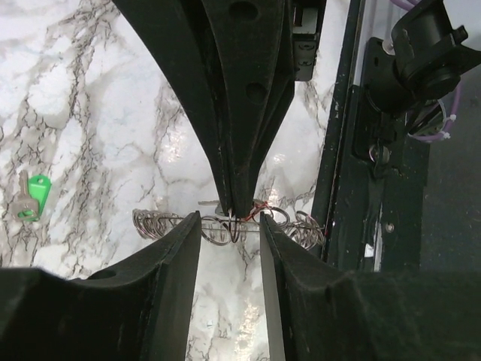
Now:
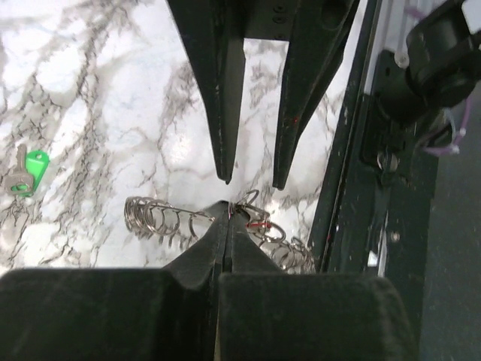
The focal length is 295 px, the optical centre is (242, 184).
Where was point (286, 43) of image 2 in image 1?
hidden
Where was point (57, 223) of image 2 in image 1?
[65, 244]
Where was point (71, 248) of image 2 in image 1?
[82, 266]
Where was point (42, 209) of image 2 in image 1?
[50, 232]
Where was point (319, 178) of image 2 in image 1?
[313, 176]
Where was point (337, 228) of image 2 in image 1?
[334, 223]
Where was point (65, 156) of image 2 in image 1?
[66, 178]
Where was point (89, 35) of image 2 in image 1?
[75, 52]
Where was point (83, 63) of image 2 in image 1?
[73, 82]
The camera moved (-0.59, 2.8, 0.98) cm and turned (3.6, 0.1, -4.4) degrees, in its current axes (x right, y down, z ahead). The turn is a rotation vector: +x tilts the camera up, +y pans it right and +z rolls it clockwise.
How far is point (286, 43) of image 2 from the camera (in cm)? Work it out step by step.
In image 1: hidden, so can't triangulate
Depth ≈ 41.5 cm
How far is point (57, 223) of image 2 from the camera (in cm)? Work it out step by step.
In image 1: (65, 244)
Lens distortion: small
With the camera's turn undone = (65, 244) rotated by (-3.6, -0.1, 4.4) degrees = (57, 250)
Disparity in y = 250 - 223 = 27 px
Pixels from centre = 250 - 184 = 66 px
Depth = (focal length * move down - pixels from centre * move ahead) / disparity = (295 * 2.8 - 66 * 0.98) / 27 = (826 - 64.68) / 27 = 761.32 / 27 = 28.2 cm
